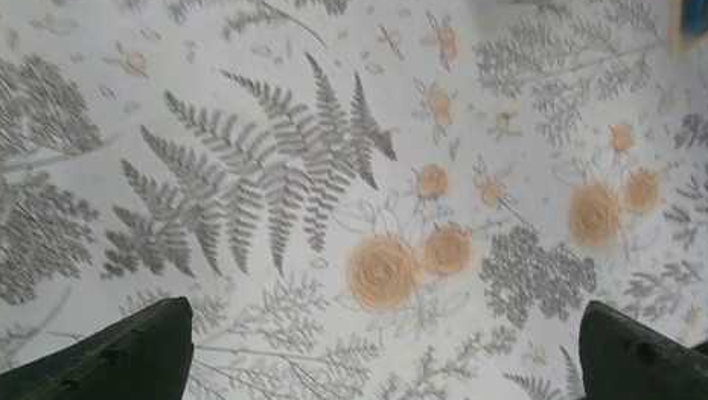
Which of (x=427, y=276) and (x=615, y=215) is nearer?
(x=427, y=276)

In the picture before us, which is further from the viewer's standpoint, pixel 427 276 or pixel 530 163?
pixel 530 163

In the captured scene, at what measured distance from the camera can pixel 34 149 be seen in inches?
11.44

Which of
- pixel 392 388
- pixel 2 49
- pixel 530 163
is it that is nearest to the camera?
pixel 2 49

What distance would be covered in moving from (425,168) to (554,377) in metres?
0.155

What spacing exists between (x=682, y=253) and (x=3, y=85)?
40.5 centimetres

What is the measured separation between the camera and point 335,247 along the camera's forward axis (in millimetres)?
339

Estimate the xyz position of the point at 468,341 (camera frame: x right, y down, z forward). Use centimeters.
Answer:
(6.6, 8.1, 36.8)

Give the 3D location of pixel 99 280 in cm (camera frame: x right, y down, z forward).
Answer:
(-11.4, 3.7, 29.9)

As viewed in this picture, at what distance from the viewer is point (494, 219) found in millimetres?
374

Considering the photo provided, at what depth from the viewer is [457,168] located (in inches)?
14.37

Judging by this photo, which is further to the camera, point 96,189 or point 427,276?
point 427,276

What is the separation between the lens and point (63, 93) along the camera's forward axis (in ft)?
0.966

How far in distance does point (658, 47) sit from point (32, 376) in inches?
16.71

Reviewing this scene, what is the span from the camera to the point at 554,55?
38.9 centimetres

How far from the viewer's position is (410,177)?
0.355 meters

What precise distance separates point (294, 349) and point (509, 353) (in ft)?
0.429

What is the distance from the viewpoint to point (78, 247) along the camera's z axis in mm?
296

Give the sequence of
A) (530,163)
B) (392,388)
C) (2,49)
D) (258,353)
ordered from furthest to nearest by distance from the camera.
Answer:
(530,163) > (392,388) > (258,353) > (2,49)

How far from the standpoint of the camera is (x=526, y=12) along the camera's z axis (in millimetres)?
381

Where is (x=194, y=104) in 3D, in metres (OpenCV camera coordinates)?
(-0.074, -0.045, 0.314)

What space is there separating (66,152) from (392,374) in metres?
0.195

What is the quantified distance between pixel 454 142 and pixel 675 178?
6.71 inches
